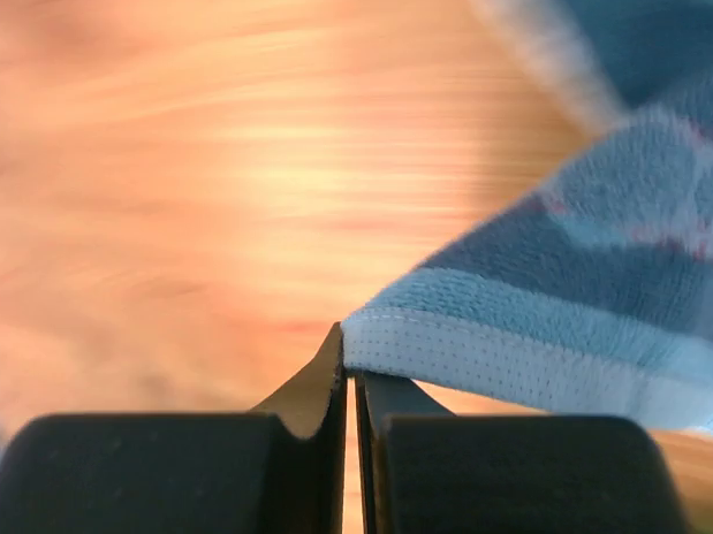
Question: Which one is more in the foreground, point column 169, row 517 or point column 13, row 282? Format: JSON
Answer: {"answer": "point column 169, row 517"}

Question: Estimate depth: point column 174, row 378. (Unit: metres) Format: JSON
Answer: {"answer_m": 0.36}

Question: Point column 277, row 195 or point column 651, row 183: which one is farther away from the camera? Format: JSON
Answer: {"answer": "point column 277, row 195"}

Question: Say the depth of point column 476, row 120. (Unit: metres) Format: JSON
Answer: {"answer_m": 0.18}

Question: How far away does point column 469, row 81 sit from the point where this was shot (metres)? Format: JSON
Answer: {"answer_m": 0.18}

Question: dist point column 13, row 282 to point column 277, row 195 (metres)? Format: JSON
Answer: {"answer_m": 0.29}

